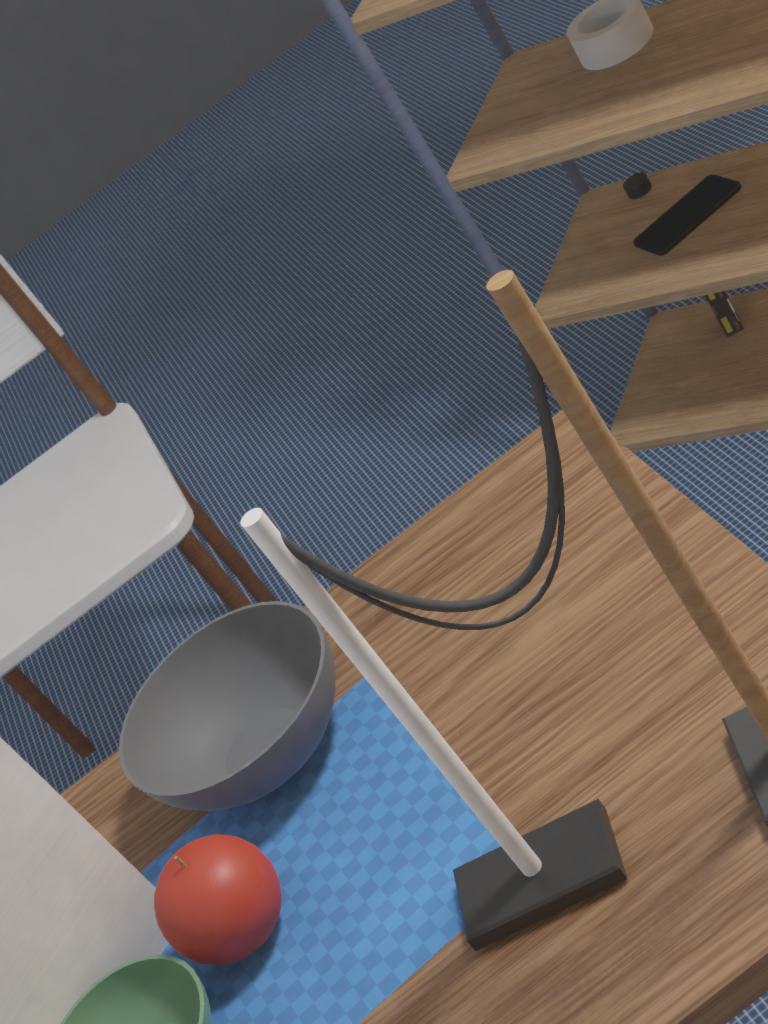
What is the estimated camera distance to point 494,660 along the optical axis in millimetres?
1202

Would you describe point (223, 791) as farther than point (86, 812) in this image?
No

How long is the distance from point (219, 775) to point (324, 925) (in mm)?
194

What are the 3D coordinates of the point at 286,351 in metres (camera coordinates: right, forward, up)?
(-0.194, 3.365, 0.319)

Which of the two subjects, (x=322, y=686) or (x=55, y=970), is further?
(x=322, y=686)

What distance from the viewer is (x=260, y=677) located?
130.3 centimetres

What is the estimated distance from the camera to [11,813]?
107.6cm

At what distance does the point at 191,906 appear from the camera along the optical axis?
1.077 m

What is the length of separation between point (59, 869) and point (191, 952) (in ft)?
0.336

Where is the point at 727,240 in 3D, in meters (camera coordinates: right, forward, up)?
(0.471, 2.317, 0.372)

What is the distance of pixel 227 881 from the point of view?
1.081 meters

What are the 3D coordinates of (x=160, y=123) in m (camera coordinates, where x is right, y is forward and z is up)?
(-0.601, 4.551, 1.045)

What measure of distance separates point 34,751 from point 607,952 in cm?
199.2

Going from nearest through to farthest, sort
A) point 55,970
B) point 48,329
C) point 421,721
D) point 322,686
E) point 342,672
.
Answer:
1. point 421,721
2. point 55,970
3. point 322,686
4. point 342,672
5. point 48,329

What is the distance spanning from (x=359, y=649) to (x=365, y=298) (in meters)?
2.493

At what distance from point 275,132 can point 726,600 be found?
3.287m

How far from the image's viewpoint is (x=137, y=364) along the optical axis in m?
3.681

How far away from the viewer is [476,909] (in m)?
1.026

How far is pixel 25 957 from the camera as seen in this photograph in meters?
1.087

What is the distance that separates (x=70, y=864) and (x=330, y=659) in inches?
9.10

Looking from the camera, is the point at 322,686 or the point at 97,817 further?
the point at 97,817

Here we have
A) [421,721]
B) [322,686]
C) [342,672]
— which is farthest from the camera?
[342,672]

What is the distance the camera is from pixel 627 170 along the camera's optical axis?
3167 millimetres
